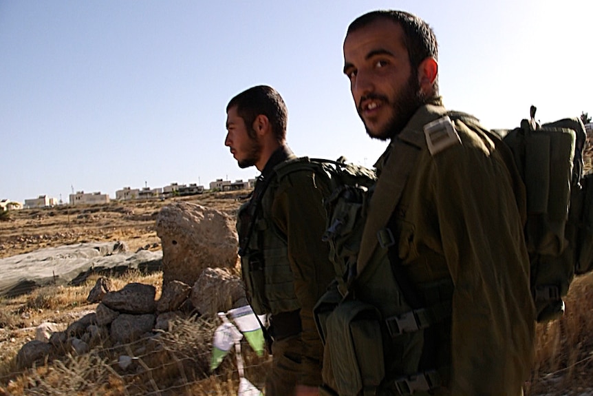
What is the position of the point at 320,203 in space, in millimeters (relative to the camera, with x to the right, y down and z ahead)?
(110, 25, 2385)

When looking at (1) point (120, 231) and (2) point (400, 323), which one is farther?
(1) point (120, 231)

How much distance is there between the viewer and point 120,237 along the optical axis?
26.6 metres

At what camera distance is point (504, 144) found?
4.66 feet

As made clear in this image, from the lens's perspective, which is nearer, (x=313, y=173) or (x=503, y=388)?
(x=503, y=388)

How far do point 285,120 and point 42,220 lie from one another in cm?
4728

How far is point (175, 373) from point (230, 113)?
3.40 metres

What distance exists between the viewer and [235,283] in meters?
6.57

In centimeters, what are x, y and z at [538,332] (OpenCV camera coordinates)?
(181, 101, 398)

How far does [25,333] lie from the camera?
790cm

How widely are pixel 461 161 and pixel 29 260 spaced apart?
1517 centimetres

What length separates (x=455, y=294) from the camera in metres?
1.25

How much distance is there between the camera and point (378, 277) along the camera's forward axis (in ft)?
4.75

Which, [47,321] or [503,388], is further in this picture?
[47,321]

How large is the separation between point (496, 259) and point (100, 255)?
16348mm

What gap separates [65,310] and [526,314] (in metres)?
9.11

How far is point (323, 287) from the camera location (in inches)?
88.8

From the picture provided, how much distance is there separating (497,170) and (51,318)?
8.49 m

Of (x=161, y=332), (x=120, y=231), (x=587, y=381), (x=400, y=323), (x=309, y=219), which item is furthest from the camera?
(x=120, y=231)

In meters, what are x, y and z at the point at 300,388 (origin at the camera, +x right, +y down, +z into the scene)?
(0.02, 0.82, 2.30)

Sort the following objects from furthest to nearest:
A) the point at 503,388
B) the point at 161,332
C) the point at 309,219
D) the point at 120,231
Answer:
1. the point at 120,231
2. the point at 161,332
3. the point at 309,219
4. the point at 503,388

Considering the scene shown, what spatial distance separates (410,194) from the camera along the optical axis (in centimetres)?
136

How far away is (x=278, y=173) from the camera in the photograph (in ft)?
8.04
